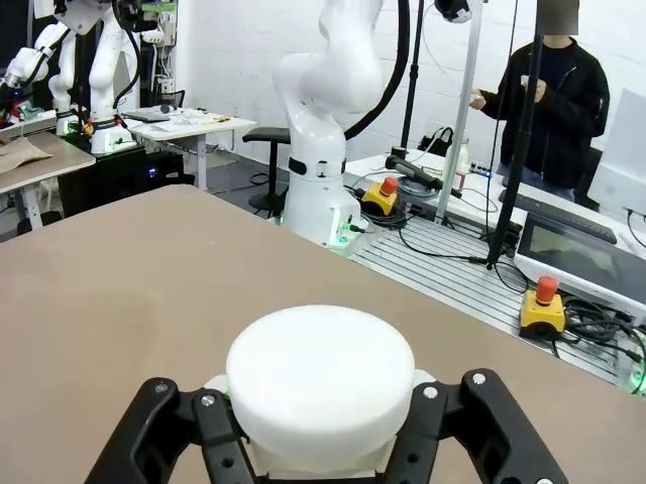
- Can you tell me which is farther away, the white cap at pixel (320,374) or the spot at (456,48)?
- The more distant is the spot at (456,48).
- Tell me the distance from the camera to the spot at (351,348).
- About 103 millimeters.
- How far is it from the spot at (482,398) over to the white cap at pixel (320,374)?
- About 50 millimeters, straight-line.
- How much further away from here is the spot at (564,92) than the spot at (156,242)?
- By about 618 millimeters.
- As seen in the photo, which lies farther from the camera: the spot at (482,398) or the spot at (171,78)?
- The spot at (171,78), by depth.
